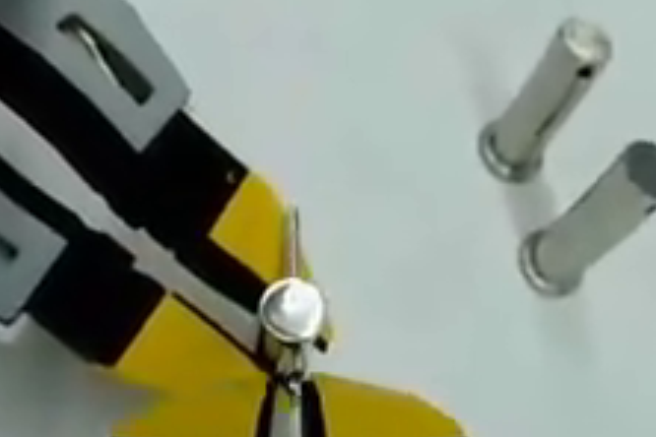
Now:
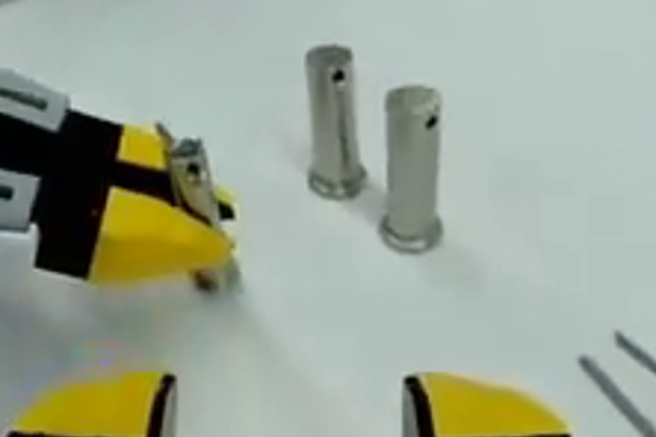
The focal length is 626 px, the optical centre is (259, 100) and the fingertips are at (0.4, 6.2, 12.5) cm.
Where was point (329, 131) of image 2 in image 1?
[539, 106]
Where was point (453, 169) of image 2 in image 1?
[631, 244]
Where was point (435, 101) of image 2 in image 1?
out of view
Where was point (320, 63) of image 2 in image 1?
[577, 41]
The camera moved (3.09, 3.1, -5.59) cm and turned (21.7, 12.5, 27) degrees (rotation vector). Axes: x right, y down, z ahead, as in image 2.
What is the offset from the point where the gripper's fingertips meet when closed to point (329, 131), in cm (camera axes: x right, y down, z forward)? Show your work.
In image 1: (539, 106)
Lens distortion: large, but it mostly cancels out here
Without the rotation = (539, 106) rotated by (-21.7, -12.5, -27) degrees = (426, 240)
Shift in y = 240 − 131 = 109 px
Pixels from centre = 240 − 100 = 140 px
Depth = (focal length × move down − pixels from centre × move ahead) / shift = (626 × 3.1 − 140 × (-5.59)) / 109 = (1940.6 − (-782.6)) / 109 = 2723.2 / 109 = 25.0 cm
Right of the camera = (x − centre x) × depth / focal length = (329 − 259) × 25.0 / 626 = 2.8 cm
Down from the camera = (y − centre y) × depth / focal length = (131 − 100) × 25.0 / 626 = 1.2 cm
Offset = (right, down, depth) − fingertips = (2.8, 1.2, 25.0) − (0.4, 6.2, 12.5) = (2.4, -5.0, 12.5) cm
Would the fingertips close on that exact spot? no
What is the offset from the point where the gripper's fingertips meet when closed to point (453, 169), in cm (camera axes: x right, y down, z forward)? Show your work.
In image 1: (631, 244)
Lens distortion: too large to triangulate
Depth by eye ≈ 27.4 cm
Right of the camera ≈ 8.8 cm
Down from the camera ≈ 3.2 cm
Offset = (right, down, depth) − fingertips = (8.8, 3.2, 27.4) − (0.4, 6.2, 12.5) = (8.4, -3.0, 14.9) cm
Would the fingertips close on that exact spot? no
